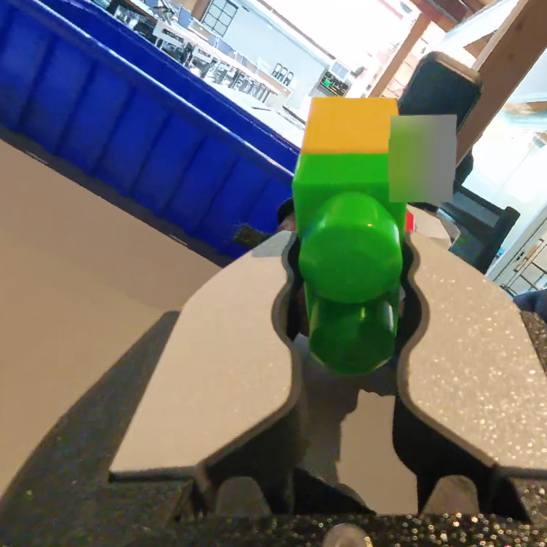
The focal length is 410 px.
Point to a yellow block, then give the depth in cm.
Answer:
(350, 123), 12.7 cm

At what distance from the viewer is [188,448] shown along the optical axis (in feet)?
0.22

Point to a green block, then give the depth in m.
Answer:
[350,207], 0.101 m

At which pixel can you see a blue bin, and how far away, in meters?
(73, 81), 0.366 meters

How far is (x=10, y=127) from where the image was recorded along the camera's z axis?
0.39m

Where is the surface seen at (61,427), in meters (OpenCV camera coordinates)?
(-0.033, 0.025, 0.075)

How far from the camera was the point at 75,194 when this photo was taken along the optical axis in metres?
0.35

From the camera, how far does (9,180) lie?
31.9 cm

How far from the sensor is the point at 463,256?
113.9 centimetres

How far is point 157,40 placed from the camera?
4283 millimetres

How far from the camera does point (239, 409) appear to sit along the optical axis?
0.07 metres

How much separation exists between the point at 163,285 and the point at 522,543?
28.3 centimetres

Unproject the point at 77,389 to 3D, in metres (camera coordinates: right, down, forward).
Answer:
(-0.081, 0.051, 0.201)

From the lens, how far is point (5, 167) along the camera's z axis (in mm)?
332
